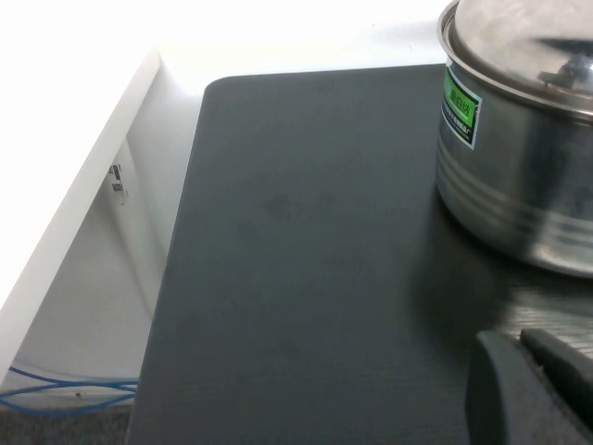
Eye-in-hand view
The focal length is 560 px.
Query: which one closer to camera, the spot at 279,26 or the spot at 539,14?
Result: spot at 539,14
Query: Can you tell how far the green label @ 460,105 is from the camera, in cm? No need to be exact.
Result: 37
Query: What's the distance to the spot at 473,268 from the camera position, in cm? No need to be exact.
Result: 40
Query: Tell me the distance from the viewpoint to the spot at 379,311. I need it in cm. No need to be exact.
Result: 37
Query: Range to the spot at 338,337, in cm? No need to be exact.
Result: 36
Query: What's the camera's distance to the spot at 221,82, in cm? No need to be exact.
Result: 66
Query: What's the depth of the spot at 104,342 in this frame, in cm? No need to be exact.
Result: 96
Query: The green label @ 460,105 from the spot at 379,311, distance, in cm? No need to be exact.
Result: 15
